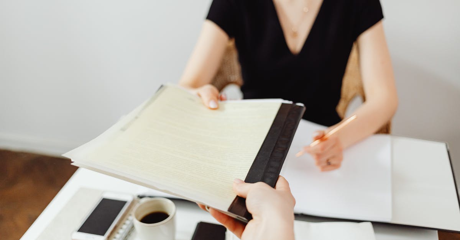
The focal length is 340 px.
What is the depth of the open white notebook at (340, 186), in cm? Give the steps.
Endpoints: (280, 171), (391, 171)
Actual size ≈ 24.7 cm
Size in pixels = 391 − 280 = 111 px
Distance = focal length × actual size ÷ size in pixels = 340 × 24.7 ÷ 111 = 75.7 cm
